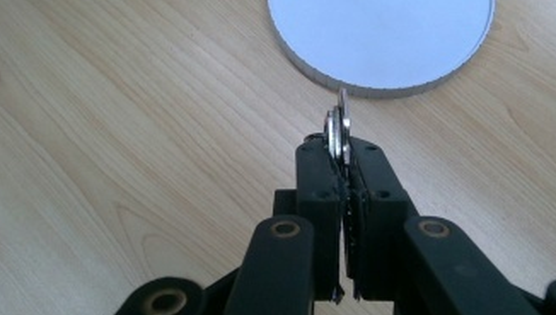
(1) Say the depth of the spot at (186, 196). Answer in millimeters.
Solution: approx. 255 mm
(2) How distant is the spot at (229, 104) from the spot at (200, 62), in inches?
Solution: approx. 1.7 in
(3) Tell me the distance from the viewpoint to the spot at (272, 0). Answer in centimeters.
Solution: approx. 27.3 cm
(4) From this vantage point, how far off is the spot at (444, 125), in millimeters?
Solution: approx. 250 mm
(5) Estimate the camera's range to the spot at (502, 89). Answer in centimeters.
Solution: approx. 25.3 cm
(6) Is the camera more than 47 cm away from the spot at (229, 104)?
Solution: nope
